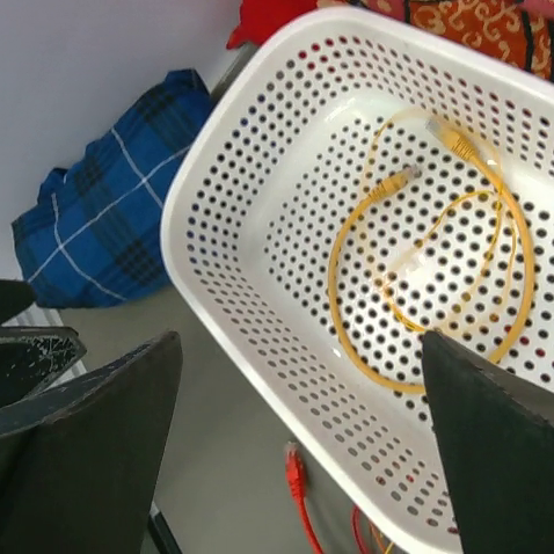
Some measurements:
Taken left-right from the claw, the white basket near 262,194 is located 42 millimeters left.
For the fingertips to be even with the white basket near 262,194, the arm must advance 250 millimeters.
